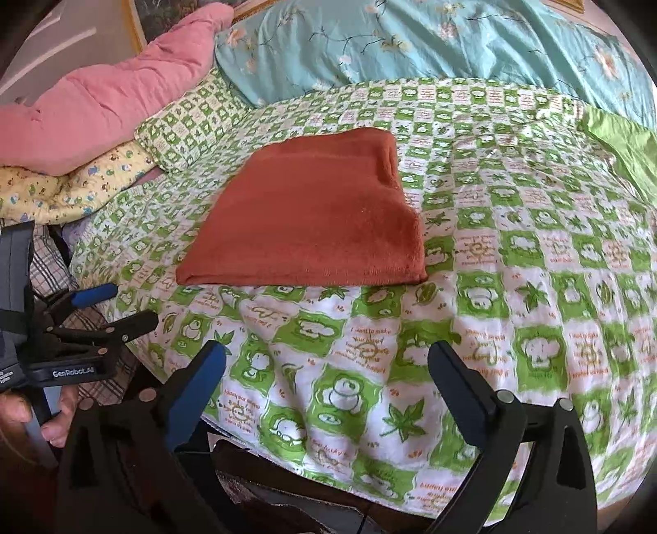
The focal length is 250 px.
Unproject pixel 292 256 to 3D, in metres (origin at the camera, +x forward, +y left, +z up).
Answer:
(0.202, 0.027, 0.012)

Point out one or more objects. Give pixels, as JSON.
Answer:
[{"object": "pink quilt", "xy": [102, 102]}]

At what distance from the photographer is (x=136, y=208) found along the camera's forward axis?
1.585 ft

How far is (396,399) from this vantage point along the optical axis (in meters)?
0.127

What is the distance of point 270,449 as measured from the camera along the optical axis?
0.149 m

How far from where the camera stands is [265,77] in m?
0.573

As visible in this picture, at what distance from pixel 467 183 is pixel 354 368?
25.5 cm

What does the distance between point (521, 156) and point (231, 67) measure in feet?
2.680

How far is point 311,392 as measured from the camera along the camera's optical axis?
0.140 metres

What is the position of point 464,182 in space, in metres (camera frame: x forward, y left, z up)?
(0.264, -0.171, 0.110)

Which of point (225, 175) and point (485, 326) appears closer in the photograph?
point (485, 326)

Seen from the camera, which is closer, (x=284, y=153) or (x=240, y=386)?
(x=240, y=386)

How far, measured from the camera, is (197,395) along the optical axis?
75 millimetres

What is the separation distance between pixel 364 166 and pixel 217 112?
0.630 m

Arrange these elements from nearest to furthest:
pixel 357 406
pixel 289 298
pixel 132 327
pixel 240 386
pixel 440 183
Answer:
pixel 132 327 → pixel 357 406 → pixel 240 386 → pixel 289 298 → pixel 440 183

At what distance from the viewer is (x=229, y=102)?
630 mm

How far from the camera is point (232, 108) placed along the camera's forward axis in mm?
642

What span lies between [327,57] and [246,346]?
68.0 cm
